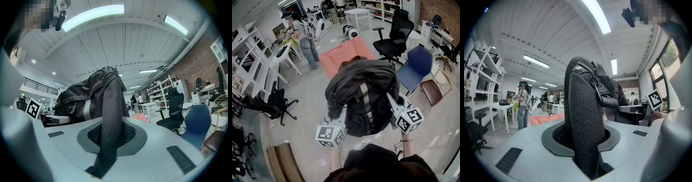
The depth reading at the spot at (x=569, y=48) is 1.66 m.
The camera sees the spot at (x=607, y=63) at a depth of 2.04 m.
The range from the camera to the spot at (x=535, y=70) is 3.02 m.
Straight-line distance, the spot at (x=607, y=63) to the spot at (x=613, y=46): 0.79 m.
